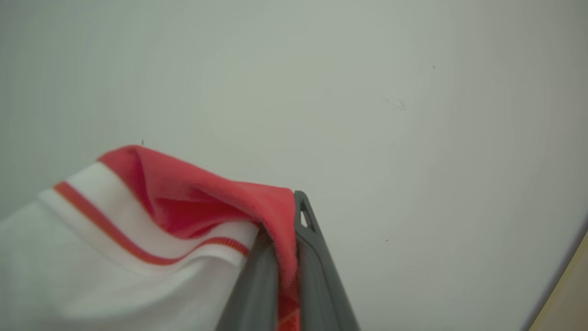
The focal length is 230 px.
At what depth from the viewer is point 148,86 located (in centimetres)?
36.0

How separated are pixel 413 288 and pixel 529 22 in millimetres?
668

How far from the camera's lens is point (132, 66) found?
13.77 inches

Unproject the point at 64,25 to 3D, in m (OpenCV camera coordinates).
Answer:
(-0.358, -0.248, 0.318)

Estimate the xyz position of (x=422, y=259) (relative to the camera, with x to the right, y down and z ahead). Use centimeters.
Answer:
(31.8, 18.9, 53.8)

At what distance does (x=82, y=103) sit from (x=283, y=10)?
14.45 inches

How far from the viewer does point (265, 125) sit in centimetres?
40.7

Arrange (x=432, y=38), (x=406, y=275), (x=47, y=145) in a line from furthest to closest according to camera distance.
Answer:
(x=406, y=275) → (x=432, y=38) → (x=47, y=145)

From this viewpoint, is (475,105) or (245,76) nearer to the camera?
(245,76)

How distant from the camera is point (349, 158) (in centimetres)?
44.9

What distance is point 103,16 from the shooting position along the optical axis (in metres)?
0.326

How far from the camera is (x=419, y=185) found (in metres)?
0.491

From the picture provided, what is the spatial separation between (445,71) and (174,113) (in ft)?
1.747

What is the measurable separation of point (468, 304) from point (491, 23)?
0.708m

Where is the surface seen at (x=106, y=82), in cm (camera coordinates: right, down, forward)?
(-30.3, -16.5, 34.7)

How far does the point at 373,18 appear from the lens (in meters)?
0.394

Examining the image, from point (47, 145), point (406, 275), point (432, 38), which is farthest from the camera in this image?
point (406, 275)

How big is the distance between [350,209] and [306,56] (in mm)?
309

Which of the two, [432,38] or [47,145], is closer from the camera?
[47,145]

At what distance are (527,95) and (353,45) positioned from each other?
0.447 m

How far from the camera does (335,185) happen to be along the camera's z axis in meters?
0.457

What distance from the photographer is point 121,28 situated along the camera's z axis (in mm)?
335

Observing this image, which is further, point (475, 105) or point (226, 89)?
point (475, 105)
